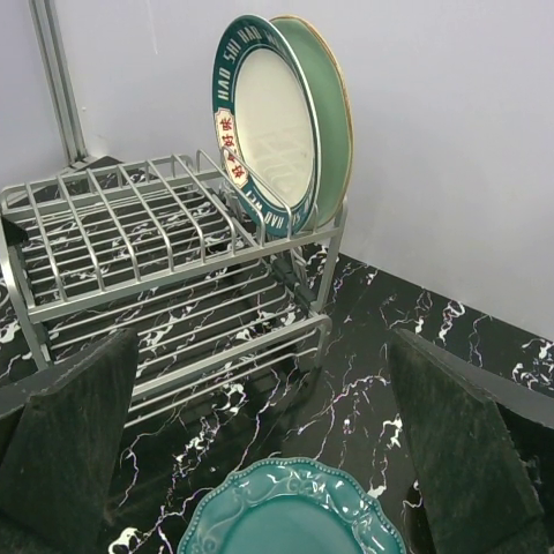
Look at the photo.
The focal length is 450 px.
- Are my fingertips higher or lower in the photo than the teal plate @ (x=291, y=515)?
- higher
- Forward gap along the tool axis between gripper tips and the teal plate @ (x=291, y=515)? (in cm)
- 2.6cm
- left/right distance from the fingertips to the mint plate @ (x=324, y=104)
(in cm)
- 4.9cm right
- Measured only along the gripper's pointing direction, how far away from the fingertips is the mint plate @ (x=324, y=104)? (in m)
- 0.254m
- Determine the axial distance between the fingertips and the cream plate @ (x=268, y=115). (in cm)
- 31.3cm
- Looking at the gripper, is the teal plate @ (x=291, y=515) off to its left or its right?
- right
